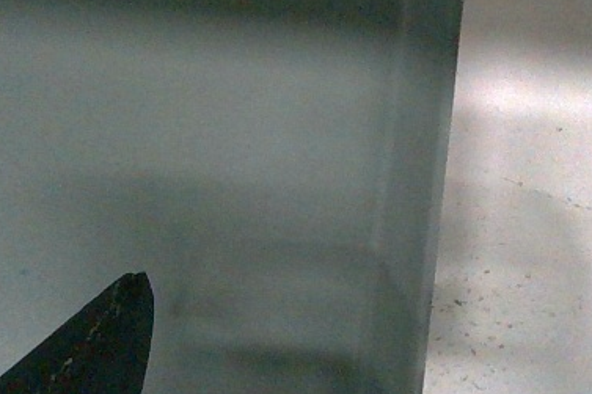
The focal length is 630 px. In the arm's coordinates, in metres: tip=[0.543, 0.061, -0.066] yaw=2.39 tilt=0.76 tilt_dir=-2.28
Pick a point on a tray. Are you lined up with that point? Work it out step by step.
Tray: at (115, 74)
Going straight down, the gripper lands at: (398, 289)
Offset right in the picture ≈ -0.052 m
Offset up in the picture ≈ 0.038 m
Picture right, in the arm's axes = (cos(yaw), sin(yaw)) = (cos(2.39), sin(2.39)) = (-0.731, 0.683)
Picture up, in the arm's axes = (-sin(yaw), cos(yaw)) = (-0.683, -0.731)
Move = offset right × picture right + offset up × picture up = -0.052 × (-0.731, 0.683) + 0.038 × (-0.683, -0.731) = (0.012, -0.063) m
Target = tip + move = (0.543, 0.061) + (0.012, -0.063) = (0.555, -0.002) m
Distance to move = √(0.012² + (-0.063)²) = 0.064 m
Lined up (within 0.02 m)? 0.064 ≥ 0.02, so no
